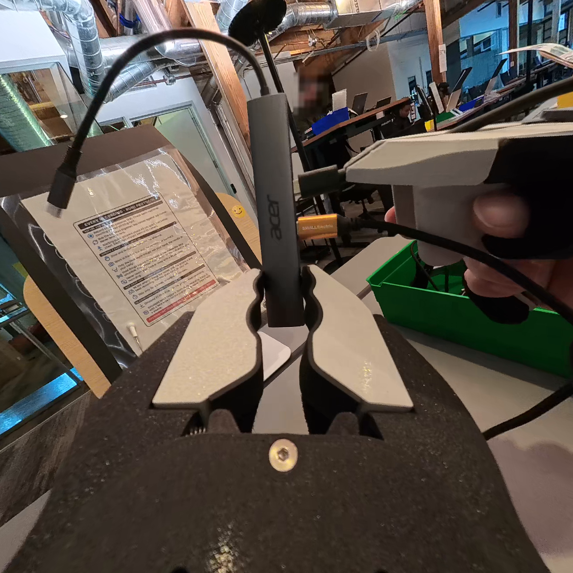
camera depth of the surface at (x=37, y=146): 147 inches
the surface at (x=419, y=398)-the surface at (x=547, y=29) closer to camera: the surface at (x=419, y=398)
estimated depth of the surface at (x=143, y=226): 15 inches
